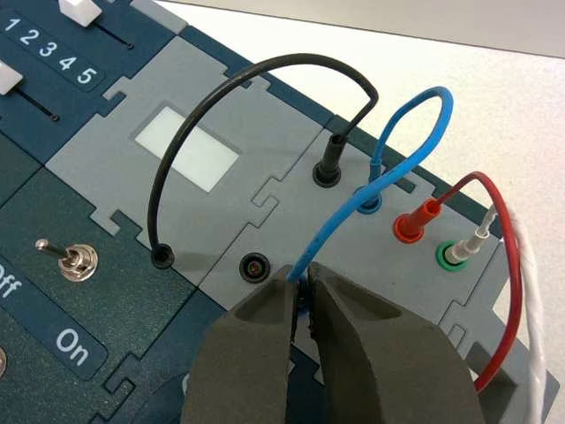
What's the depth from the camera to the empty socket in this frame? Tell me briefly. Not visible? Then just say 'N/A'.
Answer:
The empty socket sits about 168 mm away.
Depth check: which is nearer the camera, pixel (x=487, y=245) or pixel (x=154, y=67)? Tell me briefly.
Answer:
Pretty sure it's pixel (x=487, y=245).
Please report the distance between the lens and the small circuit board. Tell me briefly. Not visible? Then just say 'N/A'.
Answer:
N/A
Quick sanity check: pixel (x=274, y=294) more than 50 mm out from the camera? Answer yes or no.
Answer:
Yes
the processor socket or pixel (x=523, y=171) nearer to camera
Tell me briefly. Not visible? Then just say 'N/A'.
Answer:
N/A
